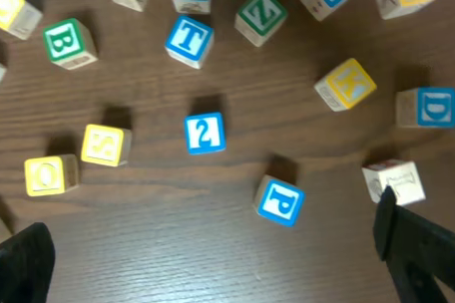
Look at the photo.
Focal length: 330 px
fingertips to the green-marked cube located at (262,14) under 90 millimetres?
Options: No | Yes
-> No
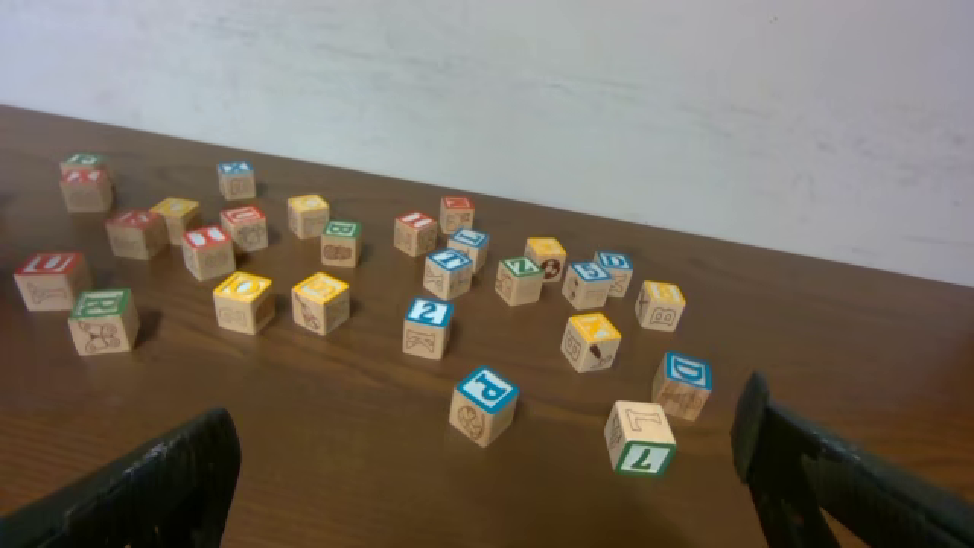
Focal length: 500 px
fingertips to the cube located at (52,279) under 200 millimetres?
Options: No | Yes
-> No
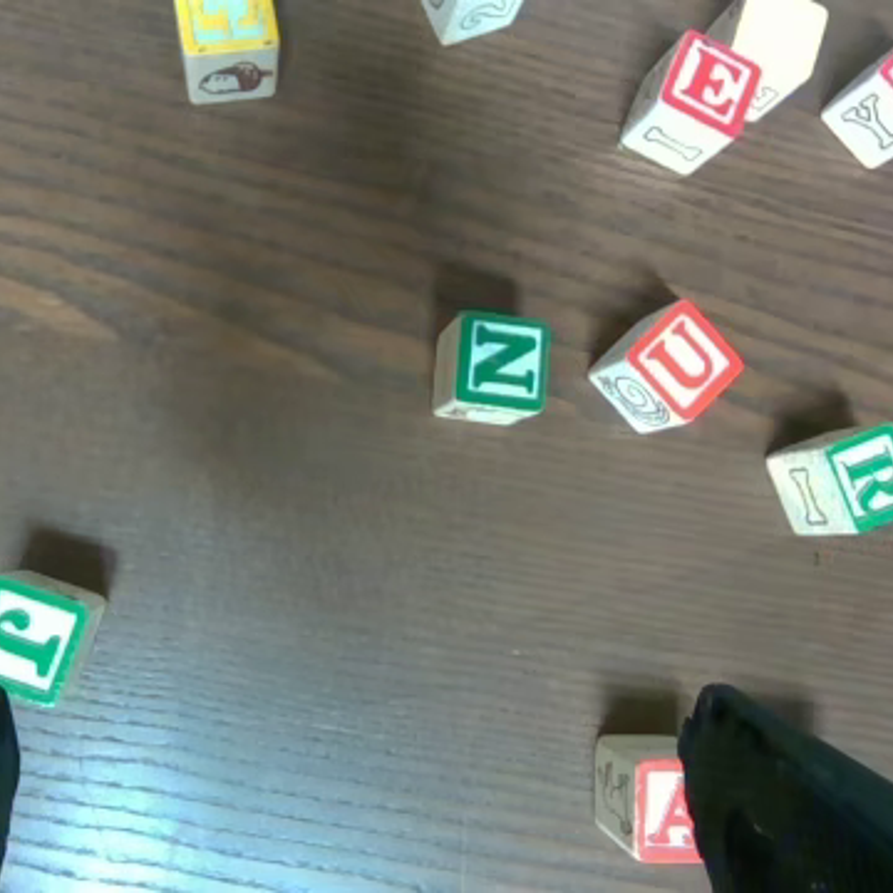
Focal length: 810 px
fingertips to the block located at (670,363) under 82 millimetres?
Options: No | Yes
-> No
